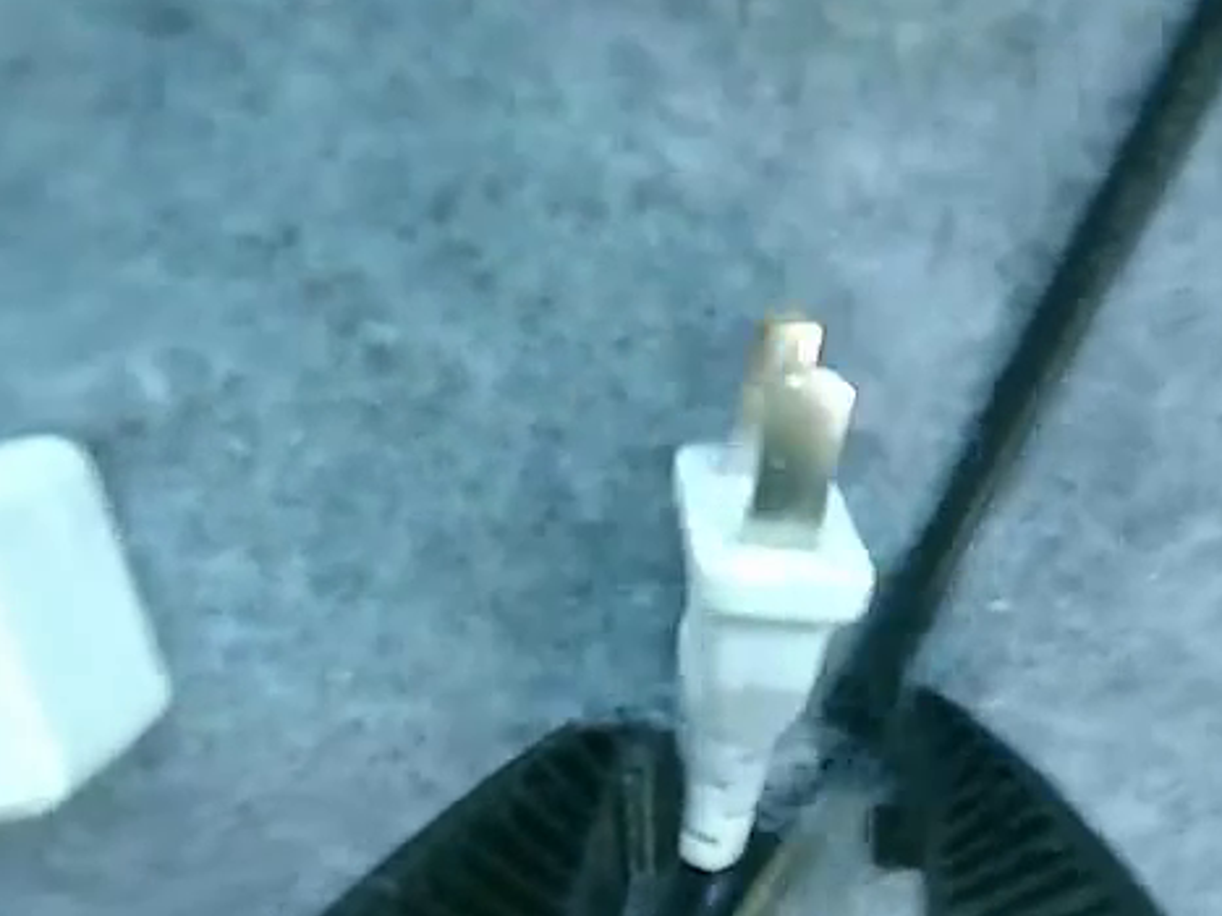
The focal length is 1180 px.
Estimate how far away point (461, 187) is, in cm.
10.6
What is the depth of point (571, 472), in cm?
11.6
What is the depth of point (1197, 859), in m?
0.13
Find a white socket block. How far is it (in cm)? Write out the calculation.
Pixel: (14, 642)
Edge pixels: (37, 438), (37, 812)
Size in the image = 812 - 438 = 374 px
Physical size ≈ 3.5 cm
Distance = focal length * physical size / size in the image = 1180 * 3.5 / 374 = 11.0 cm
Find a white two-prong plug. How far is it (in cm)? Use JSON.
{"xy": [768, 545], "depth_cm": 10.2}
